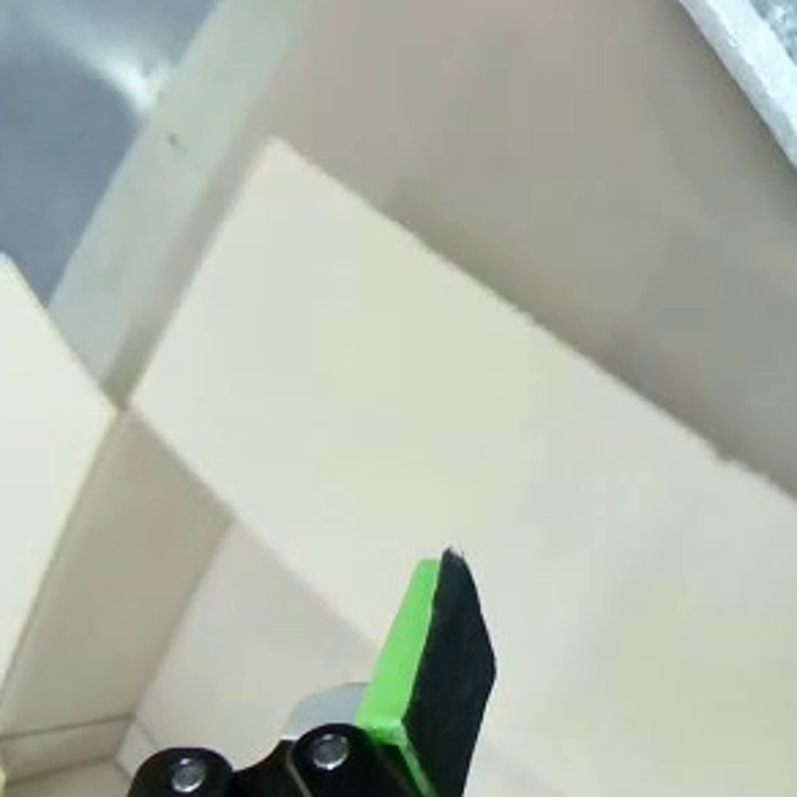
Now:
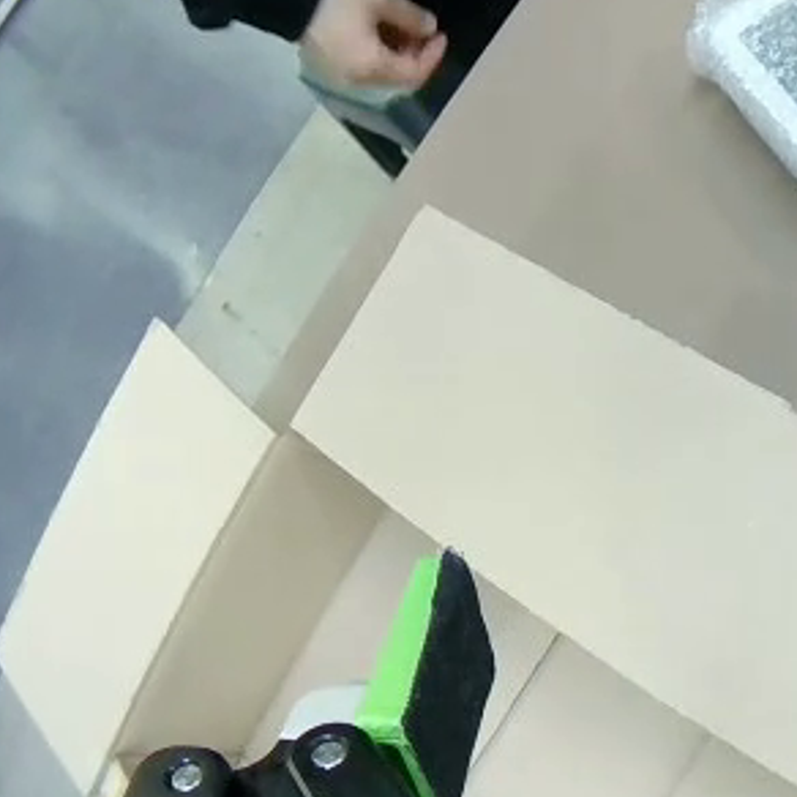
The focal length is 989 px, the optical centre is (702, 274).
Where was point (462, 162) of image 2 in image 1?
[354, 47]
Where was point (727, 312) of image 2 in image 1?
[657, 260]
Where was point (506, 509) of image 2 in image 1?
[362, 541]
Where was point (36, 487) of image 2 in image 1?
out of view
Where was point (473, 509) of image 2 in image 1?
[326, 535]
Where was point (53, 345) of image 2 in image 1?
[3, 178]
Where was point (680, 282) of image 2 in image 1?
[603, 217]
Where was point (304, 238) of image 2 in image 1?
[254, 63]
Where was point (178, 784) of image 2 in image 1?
on the gripper
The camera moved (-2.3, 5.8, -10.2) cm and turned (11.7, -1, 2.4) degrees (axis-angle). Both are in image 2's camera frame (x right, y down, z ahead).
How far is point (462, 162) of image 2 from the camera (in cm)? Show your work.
Same point in image 1: (354, 47)
Lens distortion: too large to triangulate
Depth by eye: about 57.7 cm
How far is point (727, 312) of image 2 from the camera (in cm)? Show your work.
Same point in image 1: (657, 260)
Lens distortion: small
Without the rotation = (657, 260) rotated by (-11.7, 1, -2.4) degrees = (677, 466)
Disparity in y = 466 - 312 = 154 px
Pixels from centre = 466 - 274 = 192 px
Depth = (focal length * move down - pixels from centre * move ahead) / disparity = (989 * 5.8 - 192 * (-10.2)) / 154 = (5736.2 - (-1958.4)) / 154 = 7694.6 / 154 = 50.0 cm
